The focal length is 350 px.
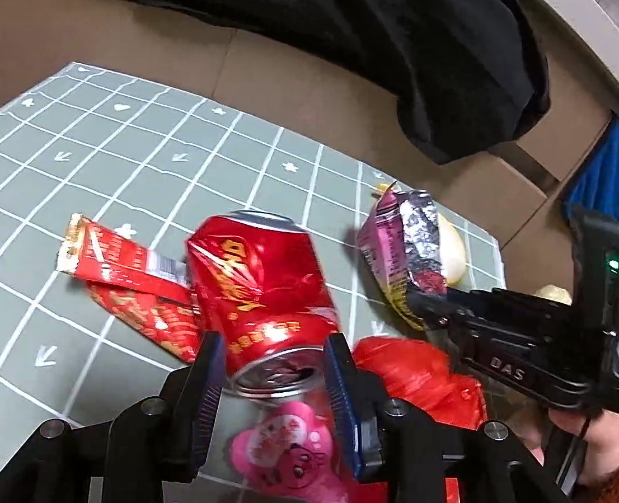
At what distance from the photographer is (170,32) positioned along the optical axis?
308 mm

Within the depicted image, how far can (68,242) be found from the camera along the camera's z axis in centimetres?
14.0

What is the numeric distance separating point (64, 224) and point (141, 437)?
0.187 meters

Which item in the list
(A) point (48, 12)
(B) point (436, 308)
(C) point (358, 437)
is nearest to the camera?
(C) point (358, 437)

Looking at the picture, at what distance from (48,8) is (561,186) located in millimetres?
722

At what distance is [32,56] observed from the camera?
31.5 centimetres

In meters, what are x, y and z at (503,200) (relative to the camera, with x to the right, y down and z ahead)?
(0.258, -0.066, 0.399)

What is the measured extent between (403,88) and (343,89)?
6.6 centimetres

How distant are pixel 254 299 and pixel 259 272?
0.023 m

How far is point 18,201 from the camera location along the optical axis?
17.7cm

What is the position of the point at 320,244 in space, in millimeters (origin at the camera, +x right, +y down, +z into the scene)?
(9, -6, 274)

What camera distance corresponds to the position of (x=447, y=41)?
266mm

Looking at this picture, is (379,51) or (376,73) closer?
(379,51)

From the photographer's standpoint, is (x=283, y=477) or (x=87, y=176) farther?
(x=87, y=176)

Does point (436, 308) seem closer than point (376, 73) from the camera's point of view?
Yes

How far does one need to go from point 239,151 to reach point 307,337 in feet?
0.718

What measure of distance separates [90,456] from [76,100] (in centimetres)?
34.7

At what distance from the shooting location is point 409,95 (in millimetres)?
310

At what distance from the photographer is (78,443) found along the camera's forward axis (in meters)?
0.058

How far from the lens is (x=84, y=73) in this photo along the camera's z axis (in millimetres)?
302

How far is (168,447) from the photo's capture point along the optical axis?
63 millimetres

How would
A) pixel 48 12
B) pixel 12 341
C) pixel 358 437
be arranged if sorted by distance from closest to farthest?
pixel 358 437 → pixel 12 341 → pixel 48 12

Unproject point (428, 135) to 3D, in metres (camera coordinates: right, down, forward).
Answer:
(0.131, -0.124, 0.343)
